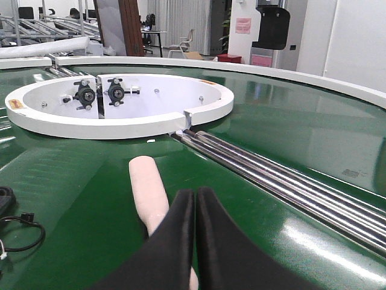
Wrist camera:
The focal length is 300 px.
Prompt: After a 45cm push forward along its pointing axis, is the end effector still shy of the broom near [147, 190]? Reply YES or NO.
Response: NO

Prompt: In order to align with the broom near [147, 190], should the arm translate left or right?
Response: left

